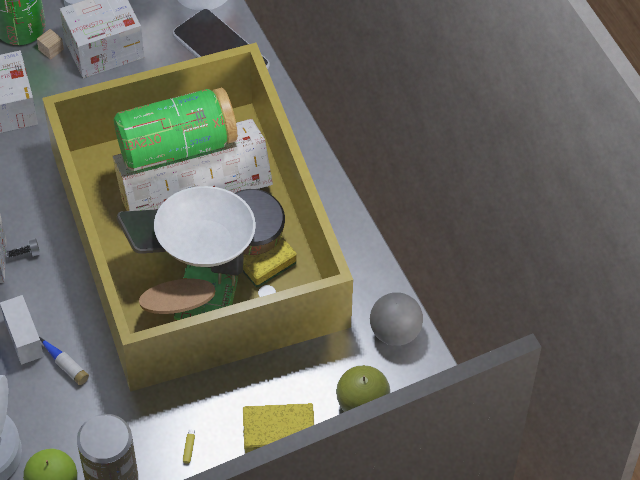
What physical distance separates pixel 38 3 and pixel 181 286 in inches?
19.75

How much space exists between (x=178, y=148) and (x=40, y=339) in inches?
12.04

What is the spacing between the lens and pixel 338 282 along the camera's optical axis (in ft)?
7.94

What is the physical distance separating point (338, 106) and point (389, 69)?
36.7 cm

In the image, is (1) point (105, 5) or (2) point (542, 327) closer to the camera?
(1) point (105, 5)

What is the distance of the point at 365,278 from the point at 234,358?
0.21 meters

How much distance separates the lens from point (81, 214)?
2.47 meters

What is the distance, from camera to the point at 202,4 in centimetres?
279.8

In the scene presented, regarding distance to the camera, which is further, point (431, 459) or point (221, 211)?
point (221, 211)

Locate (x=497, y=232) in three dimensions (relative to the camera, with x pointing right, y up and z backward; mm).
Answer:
(272, 12, -2952)

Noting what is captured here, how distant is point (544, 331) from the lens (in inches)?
114.90

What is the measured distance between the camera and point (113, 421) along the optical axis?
2.31 m

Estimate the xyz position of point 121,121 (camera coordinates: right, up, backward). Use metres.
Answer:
(-0.258, 0.154, -2.499)

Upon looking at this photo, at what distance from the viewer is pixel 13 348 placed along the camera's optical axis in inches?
98.47

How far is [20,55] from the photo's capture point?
268.1 centimetres

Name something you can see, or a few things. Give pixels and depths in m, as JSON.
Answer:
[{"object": "block", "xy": [50, 44], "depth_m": 2.740}, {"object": "jar", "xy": [175, 128], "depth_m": 2.501}]

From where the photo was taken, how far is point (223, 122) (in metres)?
2.52

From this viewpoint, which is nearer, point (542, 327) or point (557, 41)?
point (557, 41)
